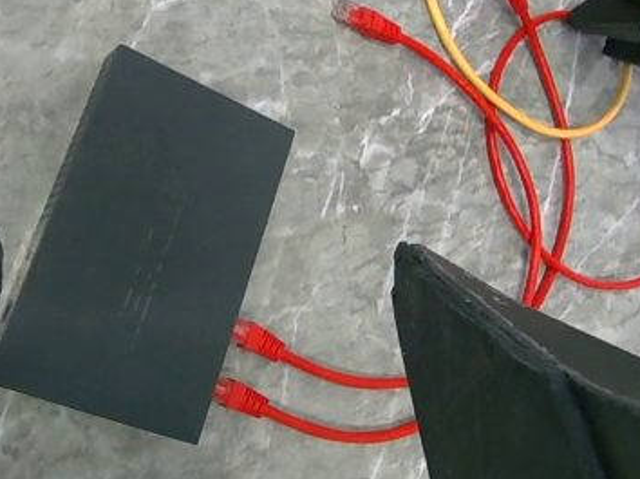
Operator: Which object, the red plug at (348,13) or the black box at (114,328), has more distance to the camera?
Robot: I think the red plug.
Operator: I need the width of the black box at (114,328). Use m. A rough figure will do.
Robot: roughly 0.10 m
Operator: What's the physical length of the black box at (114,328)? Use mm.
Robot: 156 mm, roughly.
